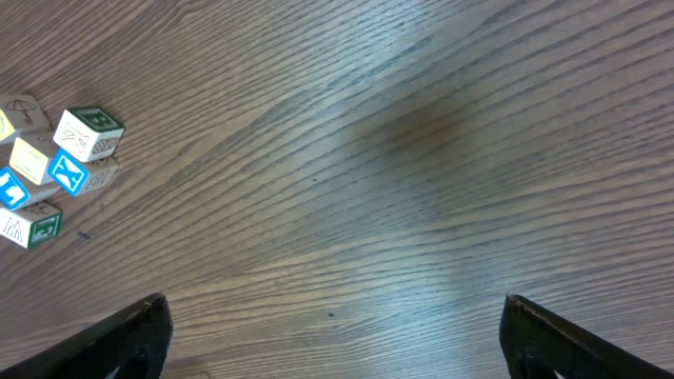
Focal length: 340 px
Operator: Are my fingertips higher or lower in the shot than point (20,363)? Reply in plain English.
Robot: In the shot, the fingertips appear higher than point (20,363).
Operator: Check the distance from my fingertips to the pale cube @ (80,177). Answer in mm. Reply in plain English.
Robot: Right now, the pale cube @ (80,177) is 266 mm from the gripper tips.
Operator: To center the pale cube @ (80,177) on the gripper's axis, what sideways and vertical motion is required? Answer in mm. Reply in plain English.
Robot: Aligning the claw with the pale cube @ (80,177) in the end effector's frame takes 200 mm to the left and 32 mm down.
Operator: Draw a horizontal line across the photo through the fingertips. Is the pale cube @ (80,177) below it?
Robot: No.
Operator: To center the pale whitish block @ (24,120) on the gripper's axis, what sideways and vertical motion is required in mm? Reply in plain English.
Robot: The alignment correction needed for the pale whitish block @ (24,120) in the end effector's frame is 250 mm to the left and 8 mm up.
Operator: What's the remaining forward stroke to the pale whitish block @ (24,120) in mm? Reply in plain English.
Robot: Measured along the approach axis, the fingertips are short of the pale whitish block @ (24,120) by 197 mm.
